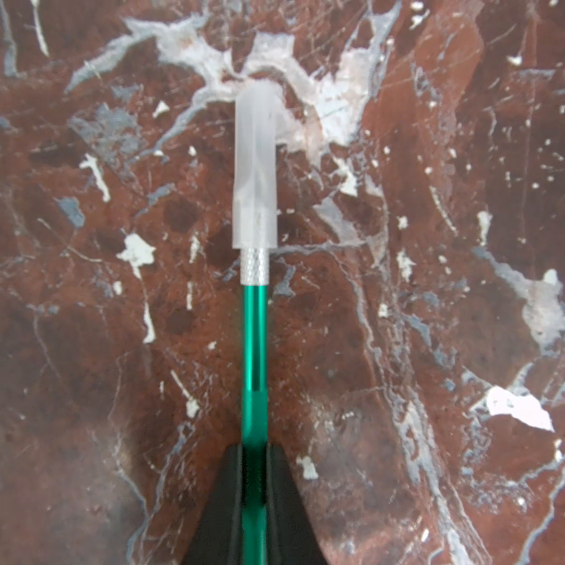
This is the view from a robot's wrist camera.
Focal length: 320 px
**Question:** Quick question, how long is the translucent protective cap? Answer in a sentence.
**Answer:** I'd guess 4.6cm.

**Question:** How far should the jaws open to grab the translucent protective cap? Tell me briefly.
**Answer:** Around 1.1cm across.

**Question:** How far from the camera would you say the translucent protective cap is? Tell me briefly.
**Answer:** About 9.2cm.

